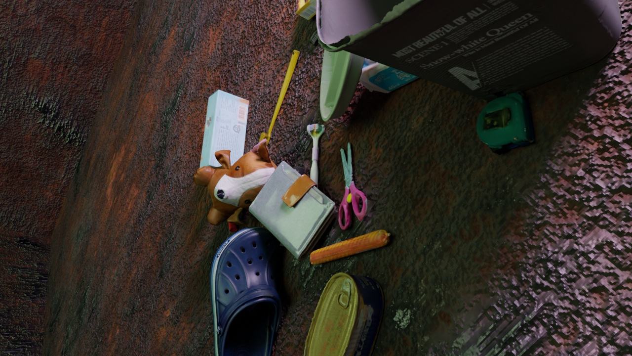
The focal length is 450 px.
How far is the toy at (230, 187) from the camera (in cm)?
81.0
